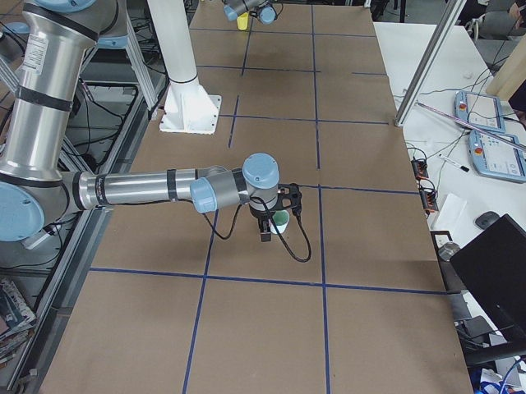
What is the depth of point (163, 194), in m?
0.74
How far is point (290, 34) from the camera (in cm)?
193.7
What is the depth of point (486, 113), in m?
1.77
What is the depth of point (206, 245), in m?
1.09
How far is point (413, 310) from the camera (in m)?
0.96
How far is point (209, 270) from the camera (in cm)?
103.6
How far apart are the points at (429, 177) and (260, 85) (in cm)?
95.3
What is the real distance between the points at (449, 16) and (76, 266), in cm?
228.1
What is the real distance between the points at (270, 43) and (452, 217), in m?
1.40
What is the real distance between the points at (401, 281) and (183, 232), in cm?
77.8
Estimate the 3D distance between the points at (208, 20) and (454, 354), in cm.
219.0
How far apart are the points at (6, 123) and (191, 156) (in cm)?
79.1
